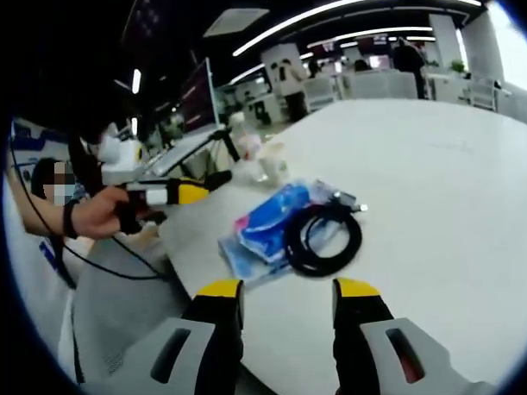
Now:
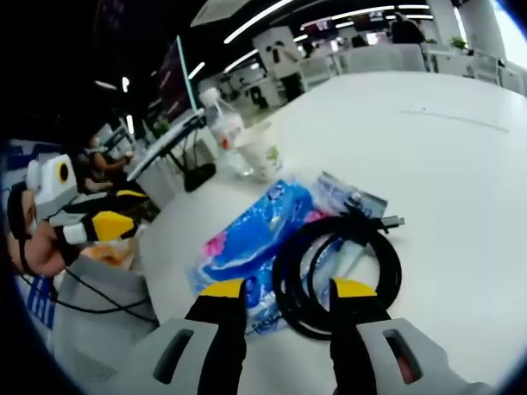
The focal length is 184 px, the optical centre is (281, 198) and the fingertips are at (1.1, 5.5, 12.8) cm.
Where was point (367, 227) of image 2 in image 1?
[343, 211]
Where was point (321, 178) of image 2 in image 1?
[316, 184]
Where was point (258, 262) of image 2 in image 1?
[273, 231]
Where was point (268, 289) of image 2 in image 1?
[280, 247]
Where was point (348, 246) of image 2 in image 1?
[330, 223]
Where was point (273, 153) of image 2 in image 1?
[284, 166]
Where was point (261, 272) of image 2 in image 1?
[275, 237]
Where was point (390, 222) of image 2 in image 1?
[355, 208]
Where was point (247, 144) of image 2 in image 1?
[267, 158]
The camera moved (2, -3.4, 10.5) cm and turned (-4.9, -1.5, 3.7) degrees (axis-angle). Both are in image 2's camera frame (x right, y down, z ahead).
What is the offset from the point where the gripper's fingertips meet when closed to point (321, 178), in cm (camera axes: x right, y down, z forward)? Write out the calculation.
Same point in image 1: (316, 184)
Lens distortion: too large to triangulate
Estimated depth ≈ 22.0 cm
Right of the camera = (x - centre x) · depth / focal length = (321 - 281) · 22.0 / 184 = 4.8 cm
Down from the camera = (y - centre y) · depth / focal length = (178 - 198) · 22.0 / 184 = -2.4 cm
From the fingertips = (right, down, depth) - fingertips = (4.8, -2.4, 22.0) - (1.1, 5.5, 12.8) = (3.7, -7.9, 9.2) cm
Would closing now pinch that exact spot? no
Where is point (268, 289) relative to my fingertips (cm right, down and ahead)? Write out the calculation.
Same point in image 1: (280, 247)
Lens distortion: too large to triangulate
Estimated depth ≈ 14.5 cm
Right of the camera ≈ -1.1 cm
Down from the camera ≈ 7.9 cm
From the fingertips = (right, down, depth) - fingertips = (-1.1, 7.9, 14.5) - (1.1, 5.5, 12.8) = (-2.2, 2.4, 1.7) cm
Would closing now pinch that exact spot? no
